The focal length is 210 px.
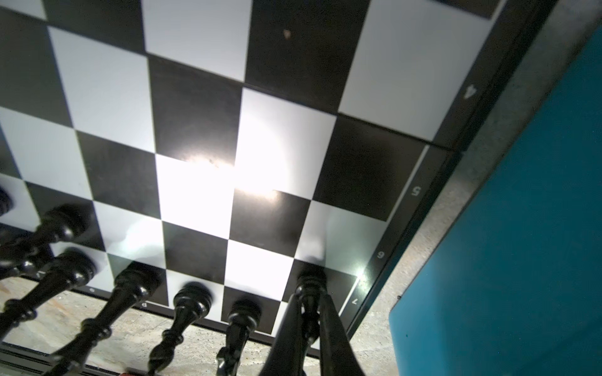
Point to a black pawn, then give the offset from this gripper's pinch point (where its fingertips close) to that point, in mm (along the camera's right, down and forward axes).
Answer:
[309, 282], offset (1, -8, 5)

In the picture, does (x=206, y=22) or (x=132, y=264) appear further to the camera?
(x=132, y=264)

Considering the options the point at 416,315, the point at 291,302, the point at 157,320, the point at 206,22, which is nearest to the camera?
the point at 206,22

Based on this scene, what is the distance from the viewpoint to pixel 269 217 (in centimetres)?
9.1

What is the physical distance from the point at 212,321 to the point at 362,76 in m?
0.15

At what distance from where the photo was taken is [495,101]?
65 mm

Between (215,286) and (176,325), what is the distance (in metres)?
0.02

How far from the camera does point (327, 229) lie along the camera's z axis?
0.09 m

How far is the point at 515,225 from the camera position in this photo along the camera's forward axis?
0.235 feet

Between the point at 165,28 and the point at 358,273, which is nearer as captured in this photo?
the point at 165,28

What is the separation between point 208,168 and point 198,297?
72mm

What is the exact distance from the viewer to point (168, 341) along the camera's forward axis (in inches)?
3.87

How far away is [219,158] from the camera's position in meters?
0.08

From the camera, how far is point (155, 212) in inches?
3.76

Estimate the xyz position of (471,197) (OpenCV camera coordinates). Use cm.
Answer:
(7.2, 0.5, 9.5)

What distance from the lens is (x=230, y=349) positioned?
102 millimetres

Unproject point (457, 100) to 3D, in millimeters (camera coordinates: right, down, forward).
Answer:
(45, -24, 65)

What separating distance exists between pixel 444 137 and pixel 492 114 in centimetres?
2.9
